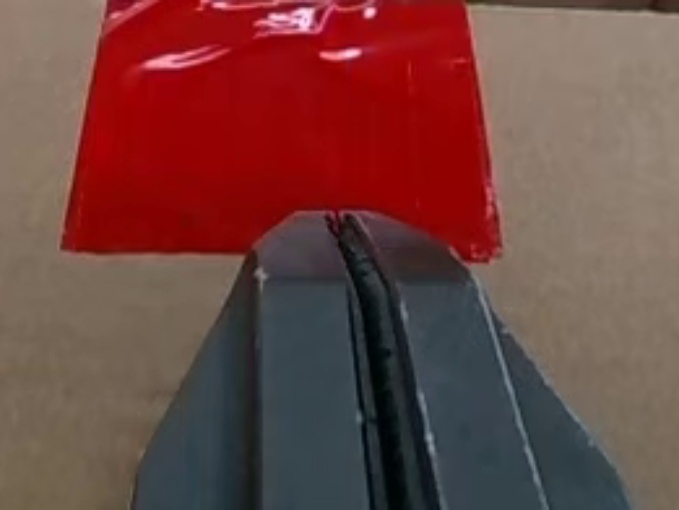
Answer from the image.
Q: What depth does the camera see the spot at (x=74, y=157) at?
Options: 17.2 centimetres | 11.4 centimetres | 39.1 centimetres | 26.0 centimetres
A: 11.4 centimetres
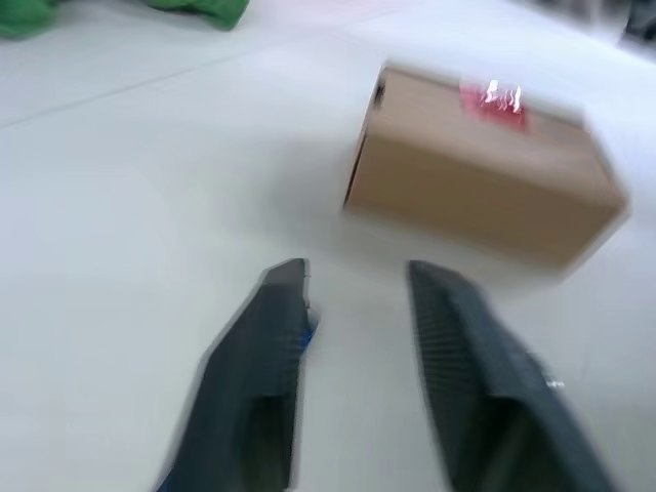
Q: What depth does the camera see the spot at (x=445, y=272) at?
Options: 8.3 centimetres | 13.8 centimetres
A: 8.3 centimetres
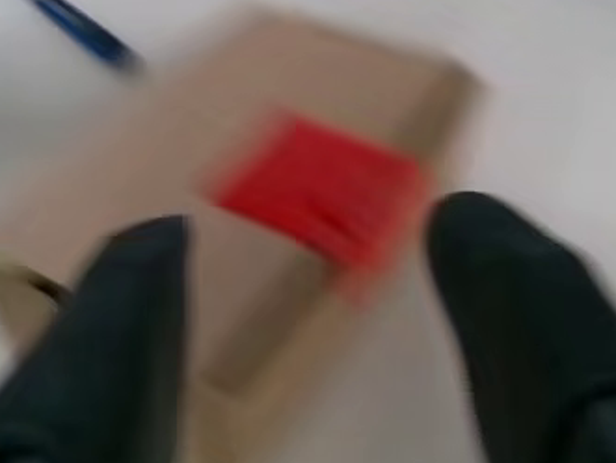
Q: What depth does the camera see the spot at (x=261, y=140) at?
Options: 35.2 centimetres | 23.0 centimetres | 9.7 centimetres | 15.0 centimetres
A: 23.0 centimetres
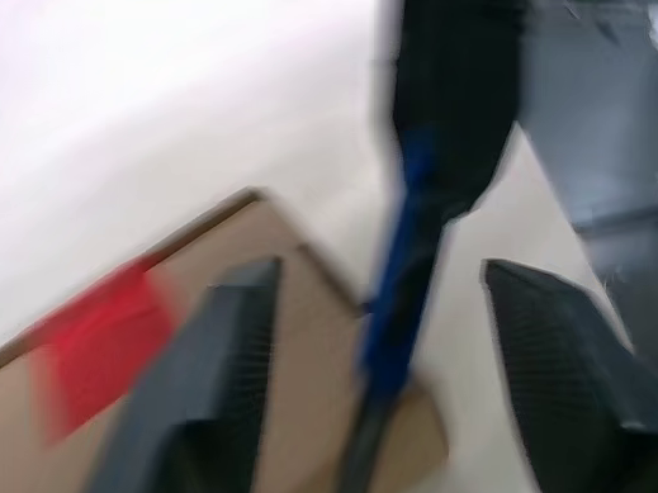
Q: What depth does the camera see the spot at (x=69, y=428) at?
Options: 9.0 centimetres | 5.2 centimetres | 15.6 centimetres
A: 15.6 centimetres
